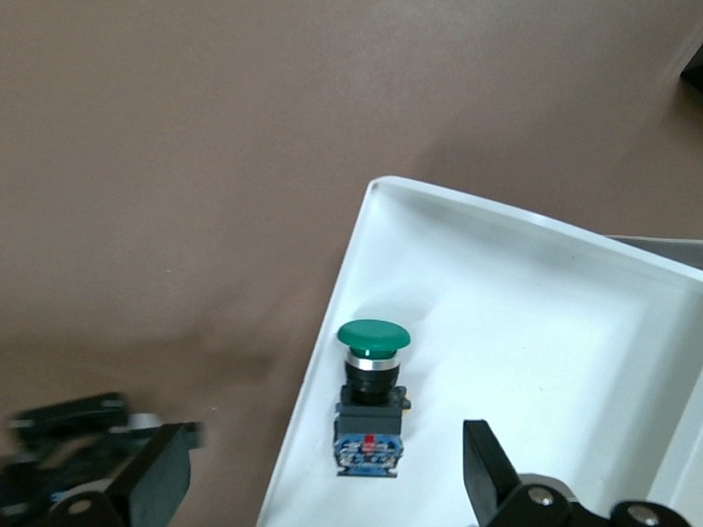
| lateral correction for the green-capped button at column 373, row 339 | right |
| the green-capped button at column 373, row 339 distance along gripper axis (centimeters) | 6.7 |
| Up/down (gripper camera) from the tool axis to the green-capped button at column 373, row 339 | up |
